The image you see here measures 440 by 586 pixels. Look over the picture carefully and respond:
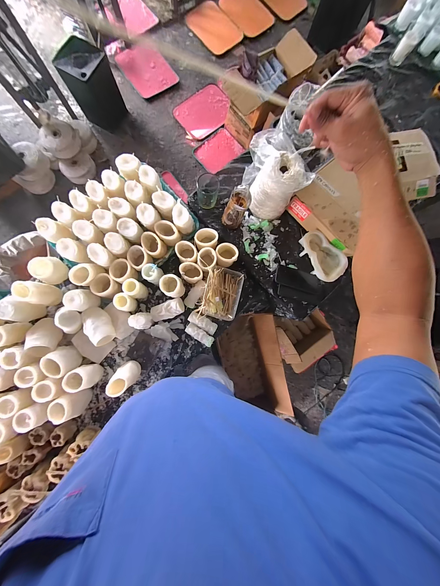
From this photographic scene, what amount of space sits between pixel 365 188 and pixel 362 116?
0.089 meters

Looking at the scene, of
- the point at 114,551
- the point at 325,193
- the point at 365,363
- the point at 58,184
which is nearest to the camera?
the point at 114,551

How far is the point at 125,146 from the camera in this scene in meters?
1.419

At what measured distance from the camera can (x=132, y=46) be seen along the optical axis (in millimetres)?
1485

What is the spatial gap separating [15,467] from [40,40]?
268.3cm

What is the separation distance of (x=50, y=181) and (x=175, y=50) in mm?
1359

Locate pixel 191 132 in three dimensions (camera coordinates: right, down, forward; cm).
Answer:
(-20.6, -115.4, 146.2)

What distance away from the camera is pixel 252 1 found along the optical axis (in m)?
1.550

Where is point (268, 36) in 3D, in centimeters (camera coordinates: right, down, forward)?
(38.0, -199.8, 157.7)

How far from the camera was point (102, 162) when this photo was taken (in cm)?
141.1

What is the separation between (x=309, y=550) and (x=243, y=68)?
177.0 cm

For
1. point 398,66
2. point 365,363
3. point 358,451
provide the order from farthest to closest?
1. point 398,66
2. point 365,363
3. point 358,451

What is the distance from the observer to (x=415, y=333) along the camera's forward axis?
0.270m

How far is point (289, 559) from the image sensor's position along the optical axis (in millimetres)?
138

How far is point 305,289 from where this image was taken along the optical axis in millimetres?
718

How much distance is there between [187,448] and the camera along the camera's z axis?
0.753 ft

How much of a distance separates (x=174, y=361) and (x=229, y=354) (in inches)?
14.09

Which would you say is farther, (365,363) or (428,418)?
(365,363)

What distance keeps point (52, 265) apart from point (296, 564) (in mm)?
774

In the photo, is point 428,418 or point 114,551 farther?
point 428,418

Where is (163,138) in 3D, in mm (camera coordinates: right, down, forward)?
(-406, -1121, 1466)

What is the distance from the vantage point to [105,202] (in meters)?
0.640
